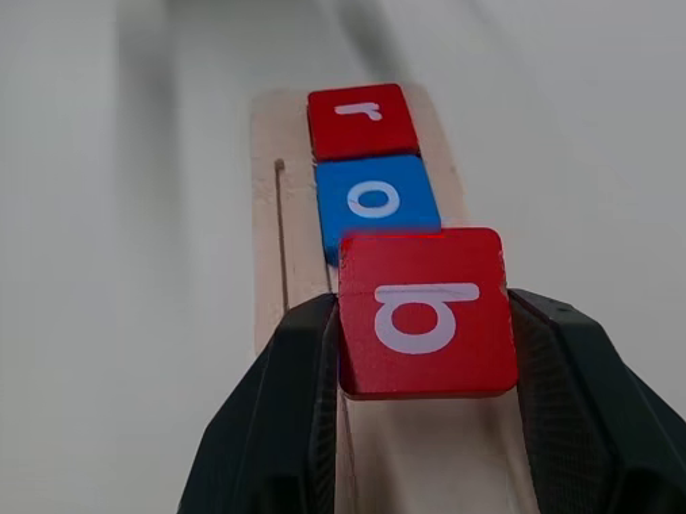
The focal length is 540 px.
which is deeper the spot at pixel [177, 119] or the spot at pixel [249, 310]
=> The spot at pixel [177, 119] is more distant.
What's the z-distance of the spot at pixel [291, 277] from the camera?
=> I'd estimate 5.5 inches.
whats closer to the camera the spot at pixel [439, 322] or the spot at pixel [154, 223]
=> The nearer one is the spot at pixel [439, 322].
